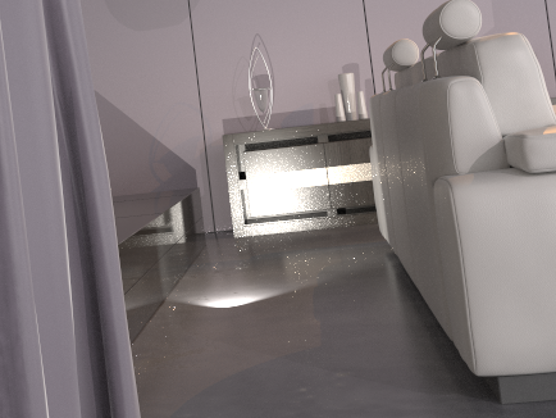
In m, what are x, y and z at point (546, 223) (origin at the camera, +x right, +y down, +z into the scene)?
(0.53, 0.02, 2.34)

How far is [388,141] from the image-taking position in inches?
150

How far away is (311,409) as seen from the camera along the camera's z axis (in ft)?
8.23

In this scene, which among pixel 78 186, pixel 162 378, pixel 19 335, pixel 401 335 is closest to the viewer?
pixel 19 335

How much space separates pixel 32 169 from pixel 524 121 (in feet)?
5.79

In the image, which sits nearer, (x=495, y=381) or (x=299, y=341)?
(x=495, y=381)

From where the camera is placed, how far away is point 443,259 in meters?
2.56

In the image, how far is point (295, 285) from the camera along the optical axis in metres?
4.29

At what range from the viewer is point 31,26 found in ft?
3.32

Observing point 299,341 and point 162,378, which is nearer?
point 162,378

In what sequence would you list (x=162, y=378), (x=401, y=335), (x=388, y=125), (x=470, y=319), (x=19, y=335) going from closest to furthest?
(x=19, y=335) < (x=470, y=319) < (x=162, y=378) < (x=401, y=335) < (x=388, y=125)

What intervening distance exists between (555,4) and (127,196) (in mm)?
2649

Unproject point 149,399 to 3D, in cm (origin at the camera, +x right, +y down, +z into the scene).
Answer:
(-30, 44, 273)

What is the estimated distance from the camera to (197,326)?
363 cm

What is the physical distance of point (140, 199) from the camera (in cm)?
548

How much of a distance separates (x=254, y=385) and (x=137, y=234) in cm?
112

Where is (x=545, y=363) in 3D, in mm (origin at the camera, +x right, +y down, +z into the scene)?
(522, 297, 2376)

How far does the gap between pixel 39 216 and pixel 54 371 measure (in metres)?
0.14

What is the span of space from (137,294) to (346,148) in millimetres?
2685

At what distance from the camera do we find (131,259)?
3592 millimetres

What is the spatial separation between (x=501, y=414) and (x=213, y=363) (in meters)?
0.94

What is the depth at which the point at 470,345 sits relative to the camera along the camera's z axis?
2.39 meters
